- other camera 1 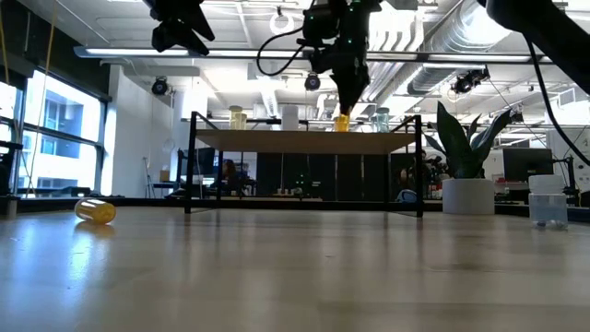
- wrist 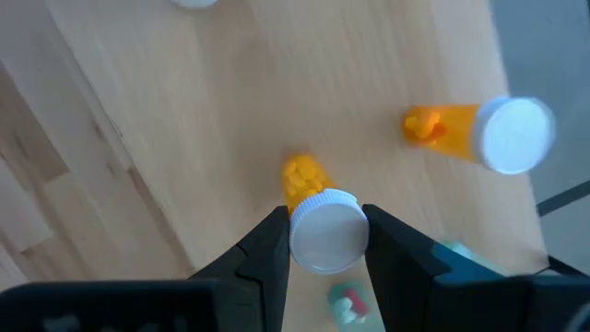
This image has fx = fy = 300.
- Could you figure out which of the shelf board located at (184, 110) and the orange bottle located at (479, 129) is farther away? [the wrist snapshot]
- The shelf board is the farther one.
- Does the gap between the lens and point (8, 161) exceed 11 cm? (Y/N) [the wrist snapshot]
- Y
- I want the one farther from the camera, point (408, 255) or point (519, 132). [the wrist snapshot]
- The farther one is point (519, 132).
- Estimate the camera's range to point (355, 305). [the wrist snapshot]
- The depth is 16.3 cm.
